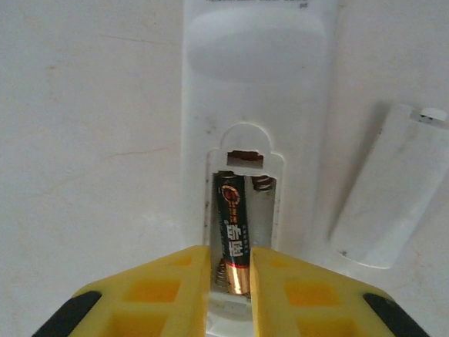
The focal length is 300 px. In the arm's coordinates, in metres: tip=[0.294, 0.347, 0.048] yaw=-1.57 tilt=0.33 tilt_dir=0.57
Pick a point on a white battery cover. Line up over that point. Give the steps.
White battery cover: pixel (397, 190)
Going straight down, the gripper lands at: (234, 249)
Gap right in the image ~ 0.054 m
Gap up in the image ~ 0.018 m
Image right, in the arm's axes = (cos(yaw), sin(yaw)) = (cos(-1.57), sin(-1.57)) = (0.001, -1.000)
Image up, in the arm's axes = (-sin(yaw), cos(yaw)) = (1.000, 0.001)
Move = gap right * image right + gap up * image up = 0.054 * (0.001, -1.000) + 0.018 * (1.000, 0.001) = (0.018, -0.054) m
Target = tip + move = (0.294, 0.347) + (0.018, -0.054) = (0.312, 0.293) m
Length of the move = sqrt(0.018**2 + (-0.054)**2) = 0.057 m
Lined up before the move (within 0.02 m)? 0.057 >= 0.02, so no
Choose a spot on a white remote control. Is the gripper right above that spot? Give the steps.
White remote control: pixel (259, 68)
Going straight down, the gripper lands at: (234, 249)
Gap right in the image ~ 0.006 m
Gap up in the image ~ 0.059 m
Image right, in the arm's axes = (cos(yaw), sin(yaw)) = (cos(-1.57), sin(-1.57)) = (0.001, -1.000)
Image up, in the arm's axes = (-sin(yaw), cos(yaw)) = (1.000, 0.001)
Move = gap right * image right + gap up * image up = 0.006 * (0.001, -1.000) + 0.059 * (1.000, 0.001) = (0.059, -0.006) m
Target = tip + move = (0.294, 0.347) + (0.059, -0.006) = (0.353, 0.341) m
Length of the move = sqrt(0.059**2 + (-0.006)**2) = 0.059 m
Lined up (within 0.02 m)? 0.059 >= 0.02, so no
